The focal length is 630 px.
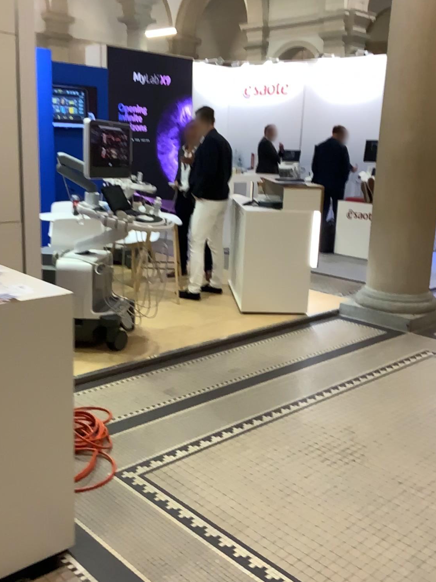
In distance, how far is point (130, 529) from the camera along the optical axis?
98.0 inches

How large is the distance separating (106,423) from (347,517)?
4.53 ft

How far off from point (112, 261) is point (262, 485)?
2316 millimetres

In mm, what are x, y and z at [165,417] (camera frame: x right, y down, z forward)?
(-293, 703, 3512)

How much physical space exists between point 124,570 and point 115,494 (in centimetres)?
50

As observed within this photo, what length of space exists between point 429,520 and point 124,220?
9.44 ft

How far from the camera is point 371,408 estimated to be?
371 cm

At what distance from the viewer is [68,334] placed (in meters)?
2.22

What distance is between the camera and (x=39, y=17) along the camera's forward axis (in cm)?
343

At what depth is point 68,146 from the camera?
403 centimetres

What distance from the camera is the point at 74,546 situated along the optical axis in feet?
7.76

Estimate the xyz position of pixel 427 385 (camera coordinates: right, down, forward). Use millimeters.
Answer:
(1353, 608, 4097)

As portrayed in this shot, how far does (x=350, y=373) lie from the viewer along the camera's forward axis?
427cm

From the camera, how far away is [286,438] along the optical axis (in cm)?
331

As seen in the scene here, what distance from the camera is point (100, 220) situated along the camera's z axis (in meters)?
4.42

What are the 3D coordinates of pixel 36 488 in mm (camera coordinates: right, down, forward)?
(-632, 684, 2191)
